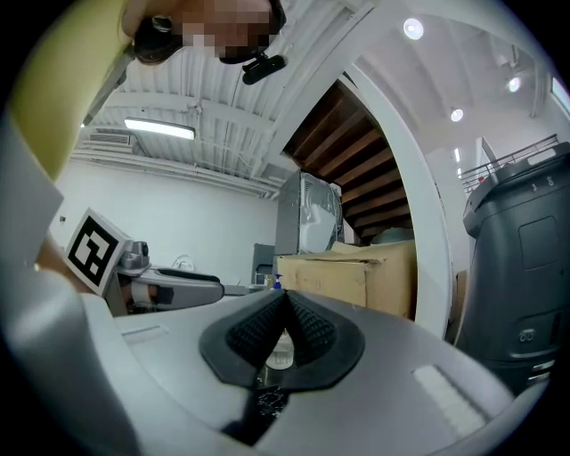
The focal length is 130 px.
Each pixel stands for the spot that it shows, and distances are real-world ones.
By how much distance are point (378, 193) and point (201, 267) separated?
319.8 centimetres

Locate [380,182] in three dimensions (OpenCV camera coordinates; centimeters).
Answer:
(121.6, -55.9, 150.7)

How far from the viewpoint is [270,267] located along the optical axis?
263.4 centimetres

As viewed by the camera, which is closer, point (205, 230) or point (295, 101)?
point (295, 101)

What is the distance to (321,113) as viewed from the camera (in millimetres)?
1367

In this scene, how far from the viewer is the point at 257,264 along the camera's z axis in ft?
8.351

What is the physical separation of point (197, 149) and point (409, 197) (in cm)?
302.3

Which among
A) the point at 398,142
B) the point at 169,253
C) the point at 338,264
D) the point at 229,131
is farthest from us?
the point at 169,253

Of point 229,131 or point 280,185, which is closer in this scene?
point 229,131

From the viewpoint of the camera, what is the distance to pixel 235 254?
254.5 cm

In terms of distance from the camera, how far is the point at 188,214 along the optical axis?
2.301 metres

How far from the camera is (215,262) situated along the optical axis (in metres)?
2.334

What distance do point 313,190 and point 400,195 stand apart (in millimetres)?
1218

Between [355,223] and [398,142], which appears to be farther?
[355,223]

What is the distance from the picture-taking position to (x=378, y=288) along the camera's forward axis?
0.247 m

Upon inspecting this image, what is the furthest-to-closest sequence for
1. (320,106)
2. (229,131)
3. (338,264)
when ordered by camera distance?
(229,131), (320,106), (338,264)

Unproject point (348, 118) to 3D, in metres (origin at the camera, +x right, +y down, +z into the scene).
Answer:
(0.712, -1.231, 1.244)

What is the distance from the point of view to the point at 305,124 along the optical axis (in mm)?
1641

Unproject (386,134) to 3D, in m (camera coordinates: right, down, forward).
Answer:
(0.447, -0.412, 0.460)

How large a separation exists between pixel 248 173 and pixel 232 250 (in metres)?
1.686

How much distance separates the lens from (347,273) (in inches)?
11.44

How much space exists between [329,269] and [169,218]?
2970 millimetres

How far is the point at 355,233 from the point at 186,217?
3334 millimetres
